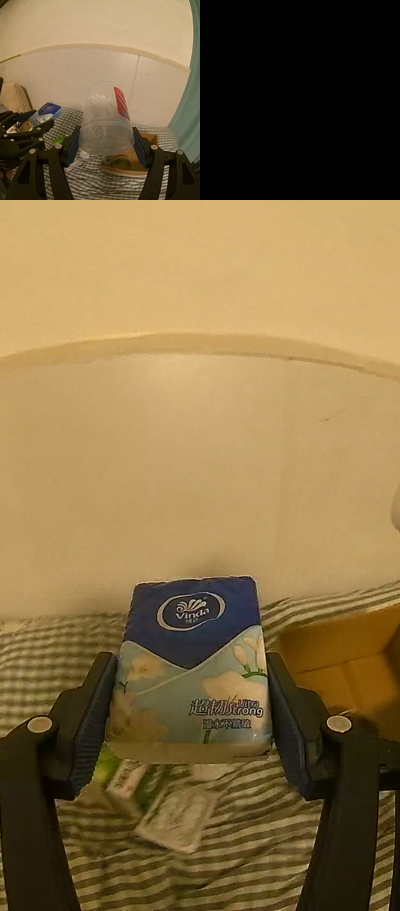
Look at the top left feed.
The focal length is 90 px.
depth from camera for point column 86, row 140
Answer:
3.6 in
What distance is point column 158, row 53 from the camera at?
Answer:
14.0 in
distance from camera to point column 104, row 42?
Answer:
15.9 in
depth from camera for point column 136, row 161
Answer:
13.8 in
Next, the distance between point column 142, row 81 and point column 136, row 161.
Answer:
15.4 in
